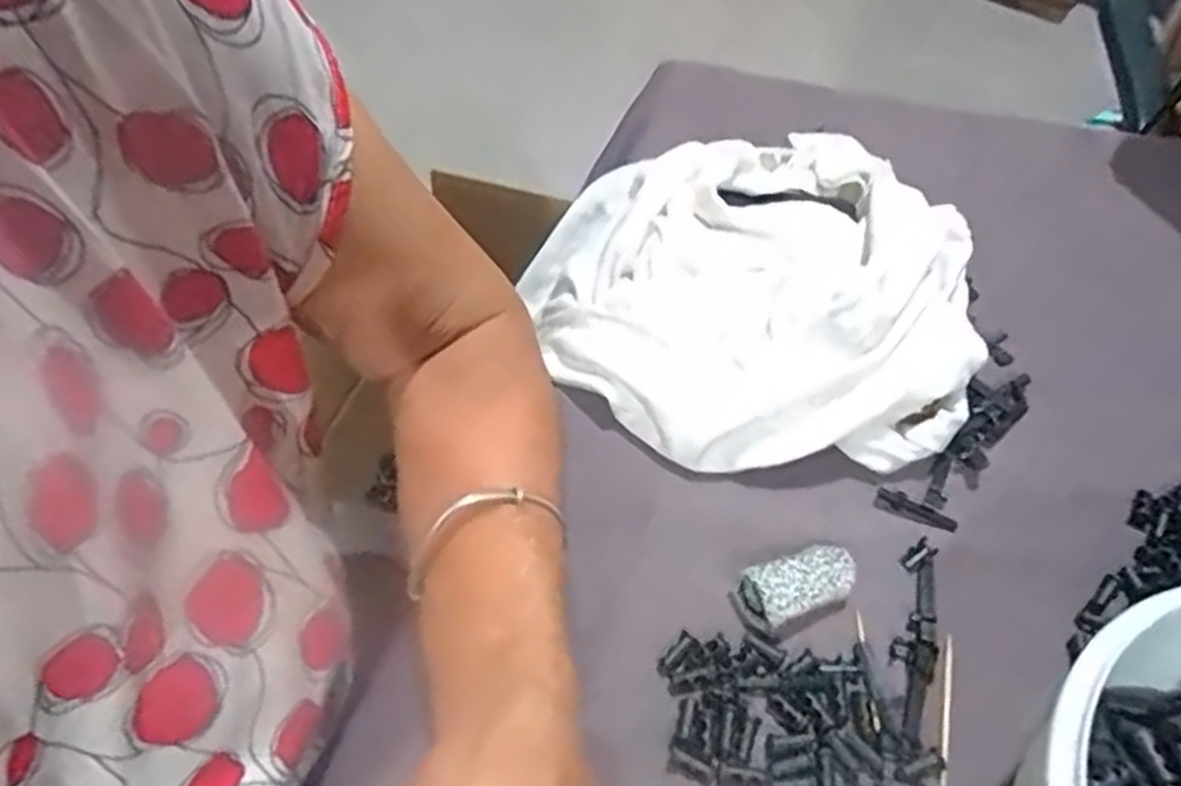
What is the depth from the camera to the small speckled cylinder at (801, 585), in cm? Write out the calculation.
Edges: (740, 614), (852, 556)
Actual size parallel to the image plane ≈ 4.9 cm
Size in the image = sqrt((852 - 740)^2 + (614 - 556)^2) = 126 px
Focal length ≈ 820 px
Distance from the camera = focal length * actual size / size in the image = 820 * 4.9 / 126 = 31.9 cm
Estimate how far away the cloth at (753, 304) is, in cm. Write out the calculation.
Edges: (517, 292), (968, 292)
Actual size parallel to the image plane ≈ 22.4 cm
Size in the image = 968 - 517 = 451 px
Distance from the camera = focal length * actual size / size in the image = 820 * 22.4 / 451 = 40.7 cm
